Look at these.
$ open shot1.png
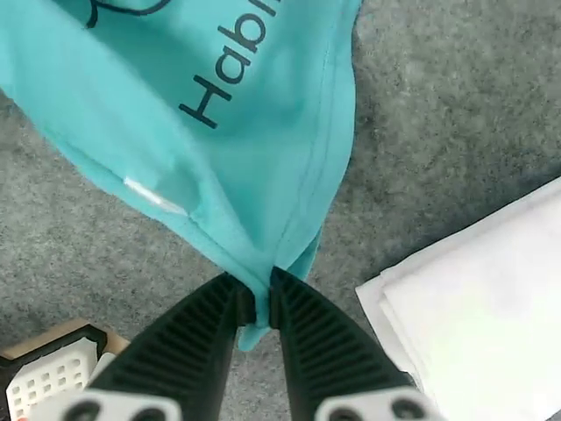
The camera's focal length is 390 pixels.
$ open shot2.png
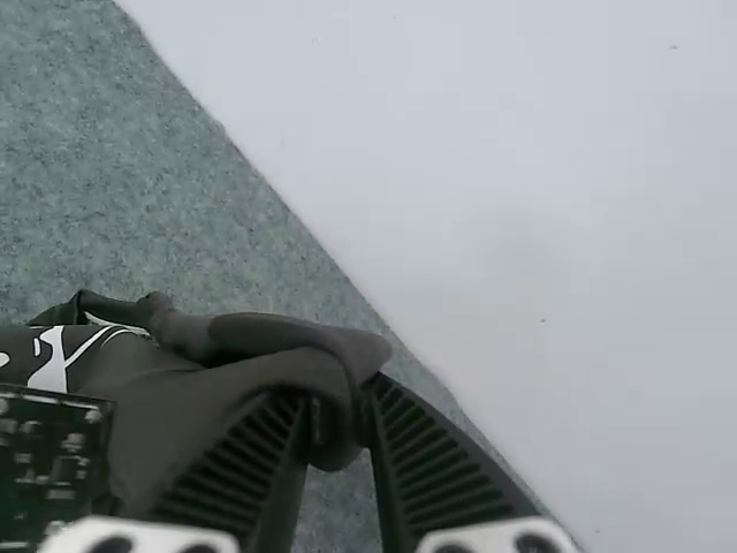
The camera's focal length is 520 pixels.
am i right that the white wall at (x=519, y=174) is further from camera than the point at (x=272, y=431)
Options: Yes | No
Yes
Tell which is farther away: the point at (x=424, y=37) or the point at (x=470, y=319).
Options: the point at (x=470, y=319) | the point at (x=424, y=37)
the point at (x=470, y=319)
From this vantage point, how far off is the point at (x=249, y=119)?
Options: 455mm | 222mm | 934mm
455mm
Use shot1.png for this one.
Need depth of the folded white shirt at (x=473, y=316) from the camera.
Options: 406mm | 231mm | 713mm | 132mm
231mm
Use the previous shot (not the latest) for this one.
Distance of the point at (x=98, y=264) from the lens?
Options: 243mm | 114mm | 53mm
243mm
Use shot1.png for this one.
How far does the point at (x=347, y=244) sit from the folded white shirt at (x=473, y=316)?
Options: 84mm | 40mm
84mm
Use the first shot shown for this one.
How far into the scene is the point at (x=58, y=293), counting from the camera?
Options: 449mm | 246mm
246mm
